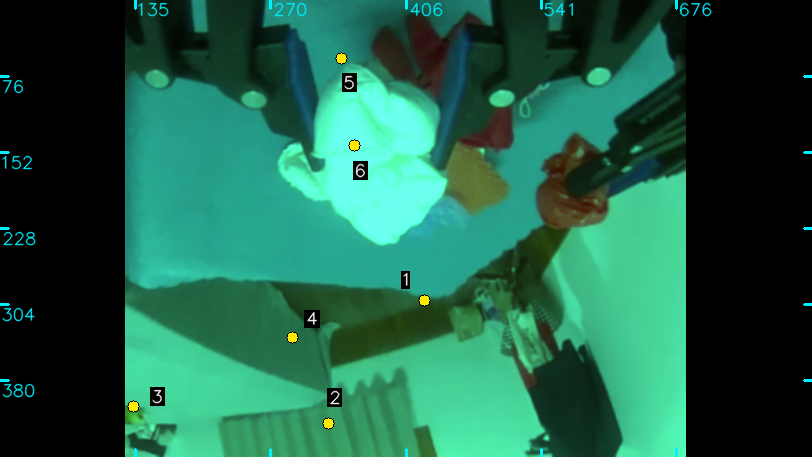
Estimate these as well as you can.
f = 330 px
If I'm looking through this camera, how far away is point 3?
About 115.0 centimetres.

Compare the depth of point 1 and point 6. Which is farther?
Point 1.

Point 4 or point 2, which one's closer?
Point 4.

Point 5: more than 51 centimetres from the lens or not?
No.

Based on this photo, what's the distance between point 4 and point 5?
About 154.2 centimetres.

